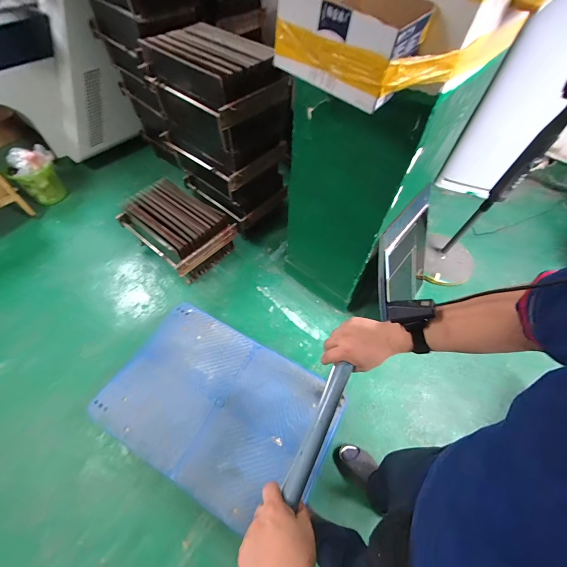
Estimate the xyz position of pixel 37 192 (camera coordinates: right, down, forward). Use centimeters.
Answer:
(-157.8, -58.5, 178.9)

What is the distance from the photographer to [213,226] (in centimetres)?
143.2

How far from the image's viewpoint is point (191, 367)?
1167 millimetres

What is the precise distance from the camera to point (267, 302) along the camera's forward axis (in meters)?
1.545

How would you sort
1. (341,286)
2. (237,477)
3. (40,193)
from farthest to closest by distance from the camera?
1. (40,193)
2. (341,286)
3. (237,477)

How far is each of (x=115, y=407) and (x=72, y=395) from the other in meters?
0.425

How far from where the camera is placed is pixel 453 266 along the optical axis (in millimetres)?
1719

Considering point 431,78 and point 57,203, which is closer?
point 431,78

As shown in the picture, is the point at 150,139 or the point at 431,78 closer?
the point at 431,78

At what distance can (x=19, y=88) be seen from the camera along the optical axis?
5.589ft

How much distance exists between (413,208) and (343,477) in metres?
1.214

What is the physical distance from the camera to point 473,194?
2.350 metres

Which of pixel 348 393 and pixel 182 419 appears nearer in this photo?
pixel 182 419

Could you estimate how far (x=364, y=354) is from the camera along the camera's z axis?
500mm

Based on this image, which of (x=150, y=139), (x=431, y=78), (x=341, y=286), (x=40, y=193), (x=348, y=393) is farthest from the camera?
(x=150, y=139)

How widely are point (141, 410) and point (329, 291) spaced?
39.38 inches

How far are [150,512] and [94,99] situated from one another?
7.592ft

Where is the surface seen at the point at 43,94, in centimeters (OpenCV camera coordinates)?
(-151.6, -118.9, 176.2)

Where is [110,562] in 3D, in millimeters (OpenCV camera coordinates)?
(-578, 934, 931)

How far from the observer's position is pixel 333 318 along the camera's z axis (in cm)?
148.8

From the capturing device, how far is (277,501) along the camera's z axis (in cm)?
38.7

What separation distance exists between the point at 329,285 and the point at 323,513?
0.955 metres

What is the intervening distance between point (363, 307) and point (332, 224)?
57.3 cm
